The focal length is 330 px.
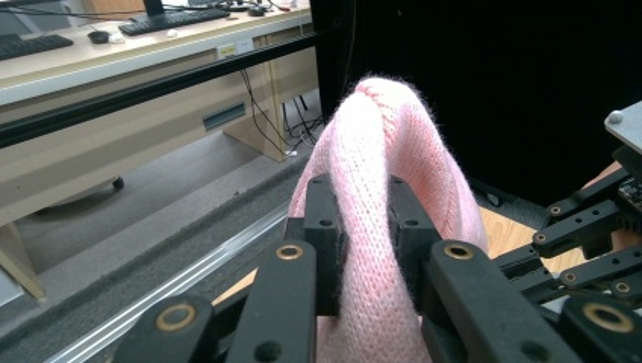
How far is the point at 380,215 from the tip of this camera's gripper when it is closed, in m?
0.03

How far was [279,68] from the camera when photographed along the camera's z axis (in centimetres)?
156.4

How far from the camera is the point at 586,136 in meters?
1.04

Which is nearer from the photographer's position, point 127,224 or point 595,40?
point 595,40

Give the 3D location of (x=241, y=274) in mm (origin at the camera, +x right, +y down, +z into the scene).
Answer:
(-293, 351, 1224)

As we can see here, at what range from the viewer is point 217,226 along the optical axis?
4.643 feet

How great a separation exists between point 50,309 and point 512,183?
5.781 ft

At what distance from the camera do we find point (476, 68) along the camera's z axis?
3.833 ft

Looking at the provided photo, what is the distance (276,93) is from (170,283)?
97.0cm

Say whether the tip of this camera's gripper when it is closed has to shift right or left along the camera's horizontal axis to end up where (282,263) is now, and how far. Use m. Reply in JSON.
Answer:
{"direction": "left", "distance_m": 0.018}

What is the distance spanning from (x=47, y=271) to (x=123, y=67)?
0.86m

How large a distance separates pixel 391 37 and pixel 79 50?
1145 mm

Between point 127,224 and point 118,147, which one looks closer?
point 118,147

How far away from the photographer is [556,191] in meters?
1.18

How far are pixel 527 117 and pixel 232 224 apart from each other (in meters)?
1.21

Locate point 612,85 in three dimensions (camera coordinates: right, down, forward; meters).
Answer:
(0.839, -0.274, 0.933)

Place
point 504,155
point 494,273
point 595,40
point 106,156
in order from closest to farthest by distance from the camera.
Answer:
point 494,273 < point 595,40 < point 106,156 < point 504,155

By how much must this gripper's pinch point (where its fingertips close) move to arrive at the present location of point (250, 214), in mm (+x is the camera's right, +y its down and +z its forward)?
(-323, 143, 1365)

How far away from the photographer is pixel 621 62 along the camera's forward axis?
0.90 metres

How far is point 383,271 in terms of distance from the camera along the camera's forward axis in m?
0.08

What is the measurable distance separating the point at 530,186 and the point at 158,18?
1.65 meters

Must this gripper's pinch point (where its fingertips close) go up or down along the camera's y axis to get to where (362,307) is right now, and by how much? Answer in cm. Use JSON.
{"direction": "down", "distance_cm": 2.3}

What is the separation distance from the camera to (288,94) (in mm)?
1682

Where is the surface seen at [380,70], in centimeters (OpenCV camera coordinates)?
(27.0, -49.0, 145.0)

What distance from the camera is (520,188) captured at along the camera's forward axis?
4.214 feet

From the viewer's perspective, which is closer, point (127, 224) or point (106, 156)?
point (106, 156)

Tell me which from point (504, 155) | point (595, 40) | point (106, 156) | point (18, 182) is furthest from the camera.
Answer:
point (504, 155)
